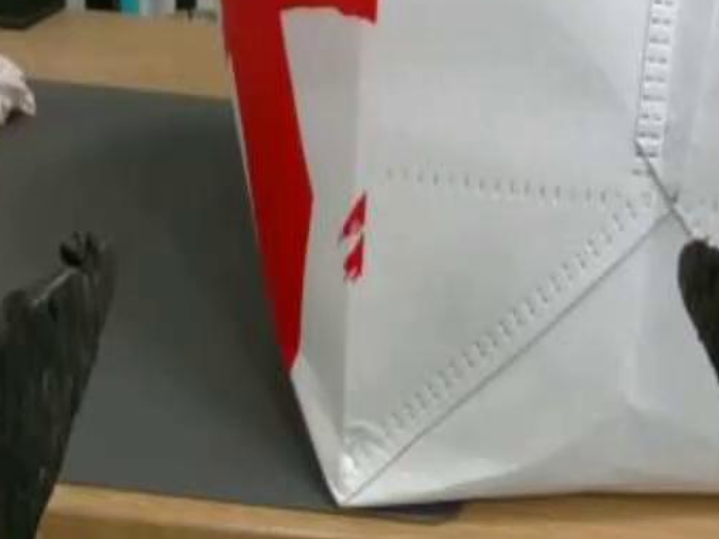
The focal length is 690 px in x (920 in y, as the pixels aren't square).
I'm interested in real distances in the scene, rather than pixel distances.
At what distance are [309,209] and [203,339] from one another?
12.0 cm

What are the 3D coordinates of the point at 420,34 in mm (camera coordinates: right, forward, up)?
(19, 214, 55)

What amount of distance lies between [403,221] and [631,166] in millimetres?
74

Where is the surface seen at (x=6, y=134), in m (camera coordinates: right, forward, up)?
(-0.264, 0.507, 0.076)

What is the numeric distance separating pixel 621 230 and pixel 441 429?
0.079 m

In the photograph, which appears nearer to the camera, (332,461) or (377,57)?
(377,57)

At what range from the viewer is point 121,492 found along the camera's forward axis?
258mm

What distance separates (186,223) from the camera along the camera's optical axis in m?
0.430

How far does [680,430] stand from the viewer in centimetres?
25.5

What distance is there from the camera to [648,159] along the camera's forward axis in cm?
22.3

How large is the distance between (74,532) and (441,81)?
0.177 meters

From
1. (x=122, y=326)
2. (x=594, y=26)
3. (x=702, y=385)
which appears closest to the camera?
(x=594, y=26)

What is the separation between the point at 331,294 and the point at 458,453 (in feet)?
0.205

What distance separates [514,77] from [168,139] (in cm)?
37.5

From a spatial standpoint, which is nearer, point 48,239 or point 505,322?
point 505,322

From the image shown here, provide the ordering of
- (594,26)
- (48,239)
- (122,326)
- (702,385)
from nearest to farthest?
1. (594,26)
2. (702,385)
3. (122,326)
4. (48,239)

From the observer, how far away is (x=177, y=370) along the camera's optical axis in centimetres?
31.7

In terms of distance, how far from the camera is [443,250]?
230 mm

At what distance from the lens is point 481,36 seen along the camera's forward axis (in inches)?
8.43

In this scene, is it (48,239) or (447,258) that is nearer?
(447,258)

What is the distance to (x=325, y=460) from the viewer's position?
25.7 centimetres

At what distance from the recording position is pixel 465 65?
0.216 metres

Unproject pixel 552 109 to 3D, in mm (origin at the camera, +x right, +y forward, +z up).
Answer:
(61, 219, 38)
